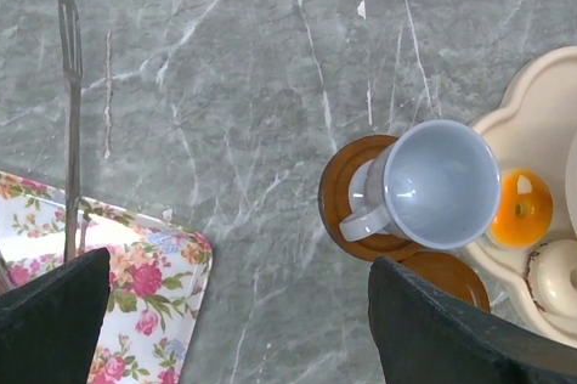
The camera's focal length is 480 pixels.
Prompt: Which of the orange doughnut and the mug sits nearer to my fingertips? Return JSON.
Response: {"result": "mug"}

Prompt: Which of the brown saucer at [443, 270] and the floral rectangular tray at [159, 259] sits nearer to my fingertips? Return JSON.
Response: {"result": "floral rectangular tray"}

